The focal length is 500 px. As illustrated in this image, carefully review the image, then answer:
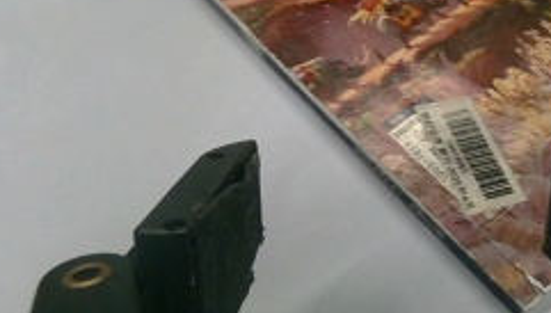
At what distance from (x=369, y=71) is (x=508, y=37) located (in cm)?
5.7

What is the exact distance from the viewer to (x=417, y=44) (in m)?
0.168

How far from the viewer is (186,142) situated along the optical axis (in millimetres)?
155

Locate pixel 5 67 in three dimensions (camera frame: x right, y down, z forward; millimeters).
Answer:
(-85, -29, 174)

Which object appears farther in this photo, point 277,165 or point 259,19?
point 259,19

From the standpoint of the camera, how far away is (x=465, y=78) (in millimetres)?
159

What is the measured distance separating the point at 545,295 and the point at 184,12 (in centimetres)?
15.3

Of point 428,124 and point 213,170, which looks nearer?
point 213,170

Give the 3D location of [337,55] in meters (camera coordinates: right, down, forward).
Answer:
(0.021, -0.034, 0.165)

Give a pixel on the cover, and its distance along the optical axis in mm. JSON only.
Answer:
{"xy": [467, 149], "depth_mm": 144}

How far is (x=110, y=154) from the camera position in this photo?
153 millimetres

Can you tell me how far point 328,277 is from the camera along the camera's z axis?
129 mm

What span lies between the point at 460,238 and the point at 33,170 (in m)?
0.120

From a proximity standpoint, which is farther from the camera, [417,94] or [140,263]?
[417,94]

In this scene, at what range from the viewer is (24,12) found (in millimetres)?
190

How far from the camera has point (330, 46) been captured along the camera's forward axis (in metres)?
0.168

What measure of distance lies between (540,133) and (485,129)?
0.059 feet

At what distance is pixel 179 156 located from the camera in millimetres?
152
